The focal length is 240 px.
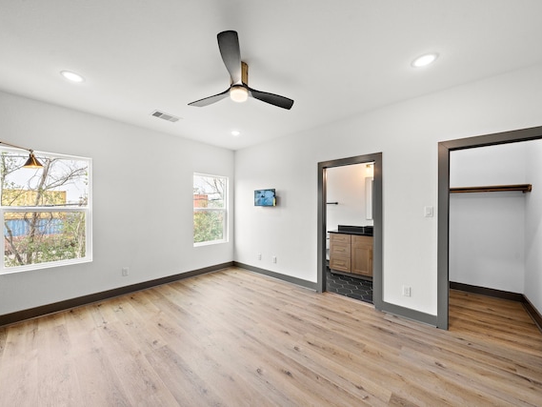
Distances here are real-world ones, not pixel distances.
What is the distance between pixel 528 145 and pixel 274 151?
12.2 ft

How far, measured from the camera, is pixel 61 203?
321 centimetres

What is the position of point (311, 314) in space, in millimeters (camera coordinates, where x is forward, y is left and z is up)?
(3120, -528, -1434)

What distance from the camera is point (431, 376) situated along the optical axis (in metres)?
1.97

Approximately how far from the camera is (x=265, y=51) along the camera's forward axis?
2.08 m

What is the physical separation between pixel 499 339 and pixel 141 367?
138 inches

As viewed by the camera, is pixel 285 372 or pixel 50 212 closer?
pixel 285 372

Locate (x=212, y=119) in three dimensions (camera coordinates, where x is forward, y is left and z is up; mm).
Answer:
(3622, 886, 1272)

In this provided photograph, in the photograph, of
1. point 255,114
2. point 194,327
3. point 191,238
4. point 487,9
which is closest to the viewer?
point 487,9

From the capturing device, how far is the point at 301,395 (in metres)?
1.77

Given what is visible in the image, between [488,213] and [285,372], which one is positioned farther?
[488,213]

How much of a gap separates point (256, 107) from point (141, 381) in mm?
3126

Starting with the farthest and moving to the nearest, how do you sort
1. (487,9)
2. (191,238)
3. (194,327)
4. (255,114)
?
(191,238) > (255,114) > (194,327) > (487,9)

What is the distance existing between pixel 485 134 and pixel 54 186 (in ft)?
17.1

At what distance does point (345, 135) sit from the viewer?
3636 mm

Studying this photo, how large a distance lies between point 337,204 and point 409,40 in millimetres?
4234

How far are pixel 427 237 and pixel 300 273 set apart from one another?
2056mm

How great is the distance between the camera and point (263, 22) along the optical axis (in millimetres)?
1750

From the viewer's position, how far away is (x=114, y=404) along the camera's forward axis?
1675mm

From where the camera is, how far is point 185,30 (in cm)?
183

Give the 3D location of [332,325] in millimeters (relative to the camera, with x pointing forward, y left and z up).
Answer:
(2823, -723, -1431)

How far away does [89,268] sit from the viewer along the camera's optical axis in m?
3.37

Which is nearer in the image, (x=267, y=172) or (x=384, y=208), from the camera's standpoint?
(x=384, y=208)
